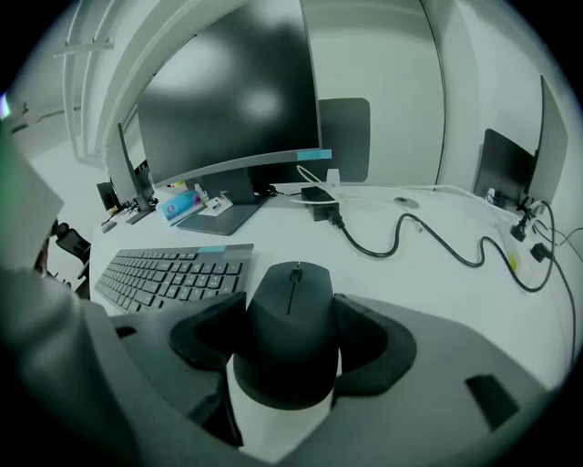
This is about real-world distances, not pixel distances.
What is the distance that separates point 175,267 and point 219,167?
0.192m

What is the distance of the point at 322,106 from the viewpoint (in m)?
0.286

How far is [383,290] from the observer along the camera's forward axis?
130mm

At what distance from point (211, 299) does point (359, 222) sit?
0.829ft

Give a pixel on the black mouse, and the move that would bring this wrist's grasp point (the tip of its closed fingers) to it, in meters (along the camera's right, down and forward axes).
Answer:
[289, 328], offset (0.006, 0.001, -0.041)

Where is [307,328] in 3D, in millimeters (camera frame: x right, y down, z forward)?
(9, 55, 66)

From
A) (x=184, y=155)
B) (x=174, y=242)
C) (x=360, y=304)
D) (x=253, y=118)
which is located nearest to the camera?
(x=360, y=304)

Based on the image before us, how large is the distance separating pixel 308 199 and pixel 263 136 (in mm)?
153

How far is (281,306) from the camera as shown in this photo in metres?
0.078

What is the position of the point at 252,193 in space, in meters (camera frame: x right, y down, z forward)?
(-0.101, -0.091, 0.342)

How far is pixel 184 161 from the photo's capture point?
25.2 centimetres

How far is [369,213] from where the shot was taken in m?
0.264

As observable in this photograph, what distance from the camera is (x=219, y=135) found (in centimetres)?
20.0

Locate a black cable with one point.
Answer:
(439, 241)

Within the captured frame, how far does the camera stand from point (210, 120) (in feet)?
0.616

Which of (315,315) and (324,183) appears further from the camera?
(324,183)

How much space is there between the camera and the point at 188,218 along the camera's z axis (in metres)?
0.342

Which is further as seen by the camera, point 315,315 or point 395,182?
point 395,182

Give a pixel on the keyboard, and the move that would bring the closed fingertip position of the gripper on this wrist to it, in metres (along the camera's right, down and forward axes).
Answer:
(172, 270), offset (-0.168, 0.008, 0.054)

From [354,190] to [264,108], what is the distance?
0.320 m
